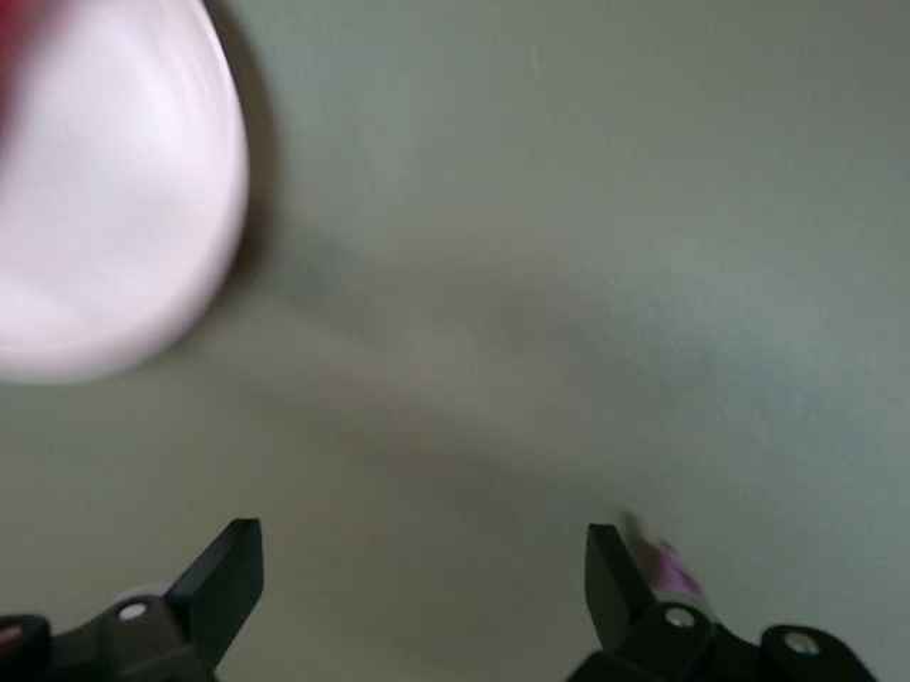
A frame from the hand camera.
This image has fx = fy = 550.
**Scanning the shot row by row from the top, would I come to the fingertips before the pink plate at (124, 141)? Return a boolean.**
False

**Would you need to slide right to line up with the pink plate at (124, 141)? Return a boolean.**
False

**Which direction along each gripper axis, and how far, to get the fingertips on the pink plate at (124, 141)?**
Left 13.3 cm, up 14.4 cm, forward 8.2 cm

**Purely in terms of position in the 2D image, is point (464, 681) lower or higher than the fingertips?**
Lower

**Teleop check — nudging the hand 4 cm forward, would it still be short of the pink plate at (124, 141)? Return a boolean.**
True

